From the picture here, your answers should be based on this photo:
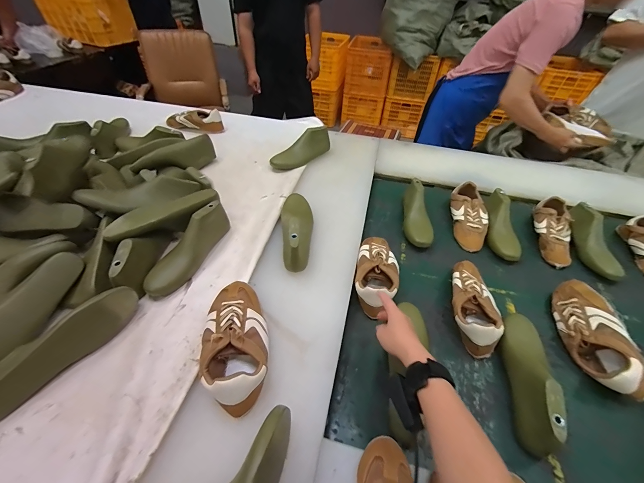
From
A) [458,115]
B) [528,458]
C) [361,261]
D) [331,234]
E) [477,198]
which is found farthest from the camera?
[458,115]

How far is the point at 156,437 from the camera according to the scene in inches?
16.79

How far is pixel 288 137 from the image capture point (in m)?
1.188

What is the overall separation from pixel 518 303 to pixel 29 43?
276.5 cm

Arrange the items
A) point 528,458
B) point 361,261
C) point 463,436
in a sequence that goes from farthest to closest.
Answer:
point 361,261, point 528,458, point 463,436

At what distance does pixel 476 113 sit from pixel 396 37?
1546 millimetres

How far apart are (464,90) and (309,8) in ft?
3.808

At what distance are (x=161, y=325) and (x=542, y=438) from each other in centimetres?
69.7

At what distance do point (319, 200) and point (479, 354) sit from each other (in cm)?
56.3

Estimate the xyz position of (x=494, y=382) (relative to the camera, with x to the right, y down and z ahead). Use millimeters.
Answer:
(345, 281, 560)

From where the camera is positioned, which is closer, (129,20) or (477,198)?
(477,198)

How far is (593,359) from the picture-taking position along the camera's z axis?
0.596 metres

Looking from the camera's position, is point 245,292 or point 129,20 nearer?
point 245,292

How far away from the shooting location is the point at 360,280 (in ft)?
2.133

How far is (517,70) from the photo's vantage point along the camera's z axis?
1.021 m

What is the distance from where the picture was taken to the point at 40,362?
1.485 feet

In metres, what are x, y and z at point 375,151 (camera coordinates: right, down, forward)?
(0.214, -0.360, 1.118)

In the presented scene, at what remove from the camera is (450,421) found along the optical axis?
12.11 inches

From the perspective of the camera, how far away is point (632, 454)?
49.2 centimetres

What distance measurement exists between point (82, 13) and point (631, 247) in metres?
3.186

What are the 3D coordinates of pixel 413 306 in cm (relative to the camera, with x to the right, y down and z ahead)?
(20.4, 14.6, 62.8)

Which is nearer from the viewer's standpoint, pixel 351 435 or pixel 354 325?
pixel 351 435

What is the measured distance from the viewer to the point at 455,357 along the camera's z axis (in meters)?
0.600
